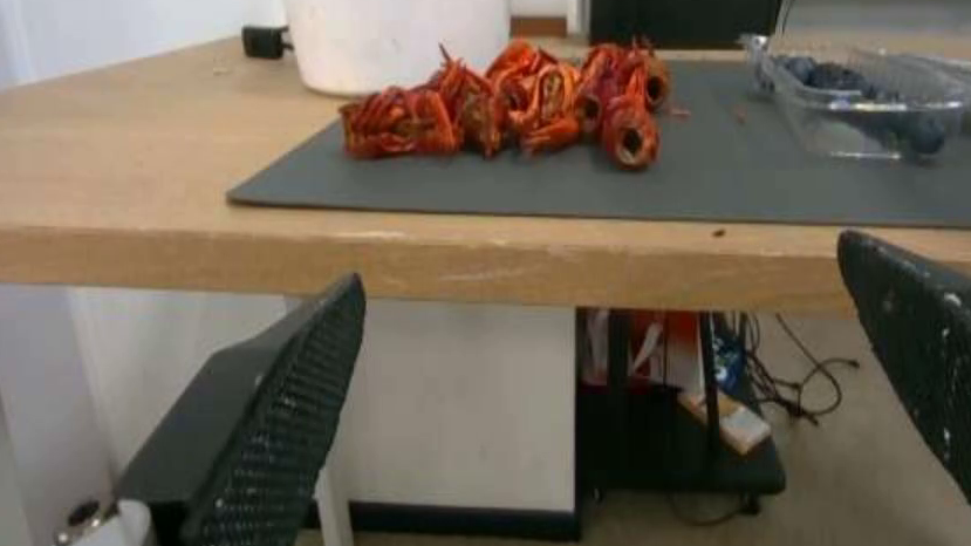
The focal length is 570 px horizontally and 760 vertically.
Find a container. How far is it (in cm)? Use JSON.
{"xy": [373, 4], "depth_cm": 44.0}
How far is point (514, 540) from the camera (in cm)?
114.5
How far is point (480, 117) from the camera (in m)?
0.336
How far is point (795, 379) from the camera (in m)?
1.574
